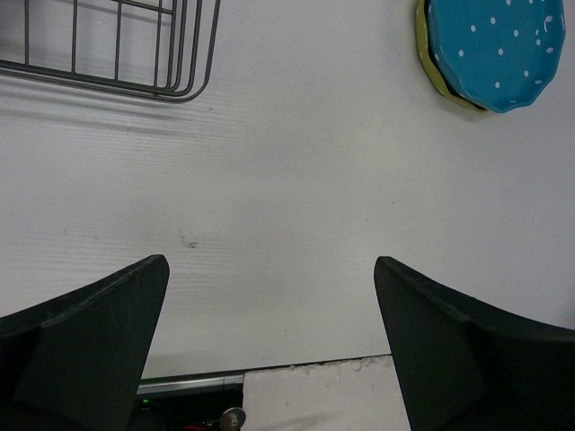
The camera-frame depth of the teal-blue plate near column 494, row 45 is 390 millimetres.
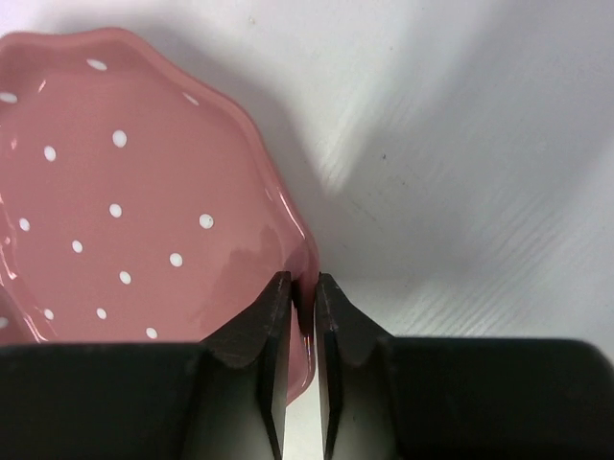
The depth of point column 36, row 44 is 140 millimetres.
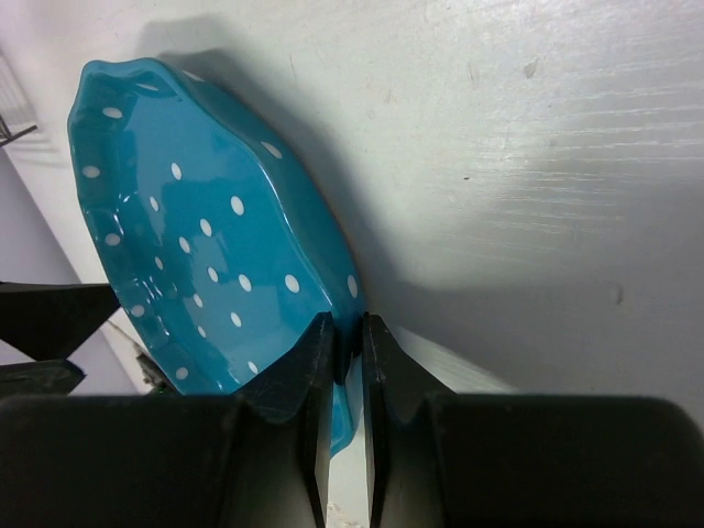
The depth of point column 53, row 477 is 30 millimetres.
